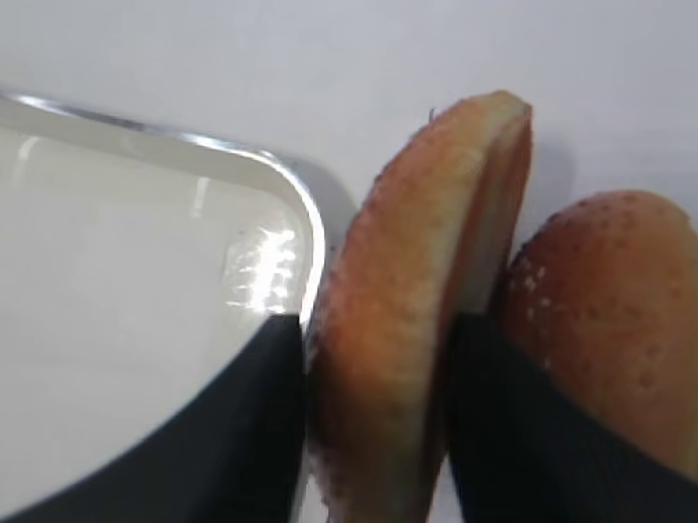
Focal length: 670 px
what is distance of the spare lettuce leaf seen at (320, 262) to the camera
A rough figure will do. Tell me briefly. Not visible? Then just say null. null
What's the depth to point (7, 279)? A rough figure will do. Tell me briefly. 0.23 m or so.
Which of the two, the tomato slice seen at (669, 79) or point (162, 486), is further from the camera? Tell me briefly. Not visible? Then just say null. null
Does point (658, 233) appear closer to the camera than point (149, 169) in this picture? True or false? true
